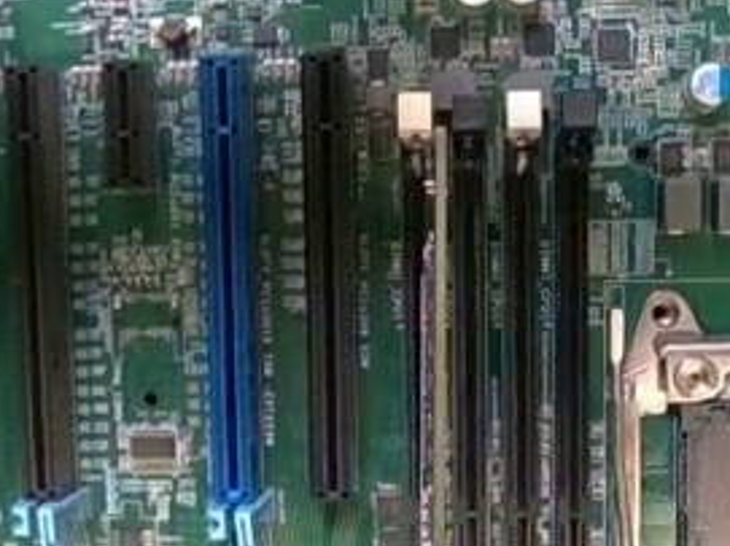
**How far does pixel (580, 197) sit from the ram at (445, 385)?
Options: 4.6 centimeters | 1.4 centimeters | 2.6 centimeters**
4.6 centimeters

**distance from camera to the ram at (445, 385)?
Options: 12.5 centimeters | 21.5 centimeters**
21.5 centimeters

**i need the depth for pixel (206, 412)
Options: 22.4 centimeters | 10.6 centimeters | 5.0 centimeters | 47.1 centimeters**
22.4 centimeters

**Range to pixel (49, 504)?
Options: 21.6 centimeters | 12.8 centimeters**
21.6 centimeters

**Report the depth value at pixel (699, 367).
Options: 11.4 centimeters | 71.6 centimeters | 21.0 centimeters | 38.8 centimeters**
21.0 centimeters

